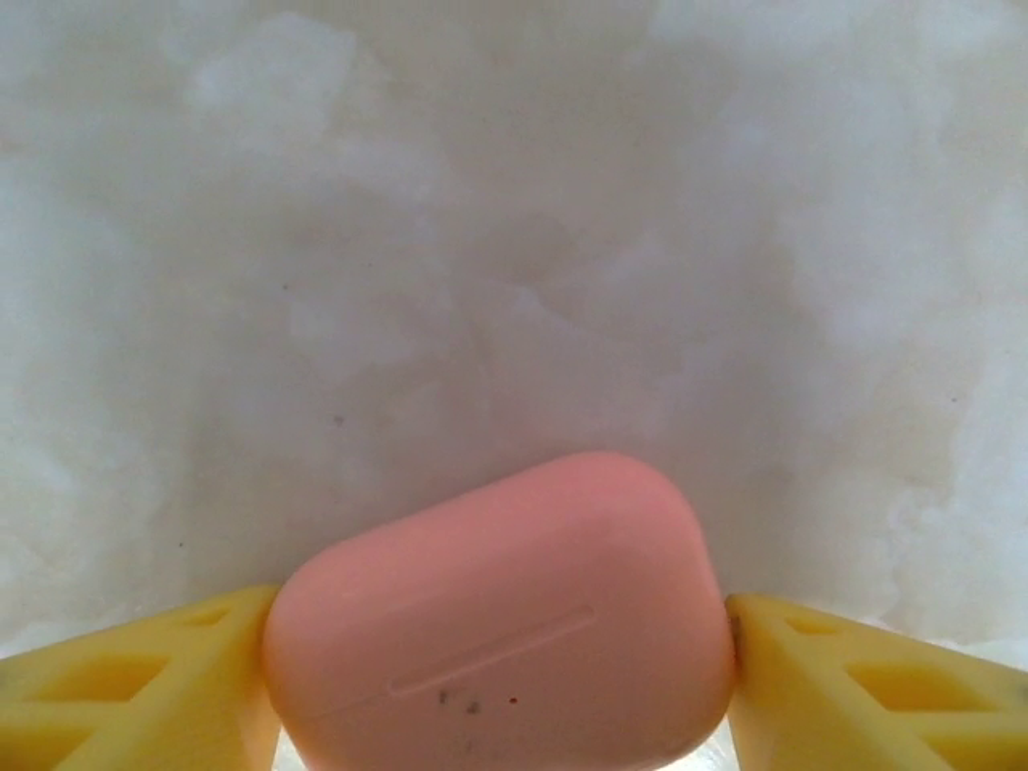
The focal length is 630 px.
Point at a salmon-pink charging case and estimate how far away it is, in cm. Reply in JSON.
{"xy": [530, 625], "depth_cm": 7.6}
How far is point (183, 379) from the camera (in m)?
0.089
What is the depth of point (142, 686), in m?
0.069
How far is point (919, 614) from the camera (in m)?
0.102
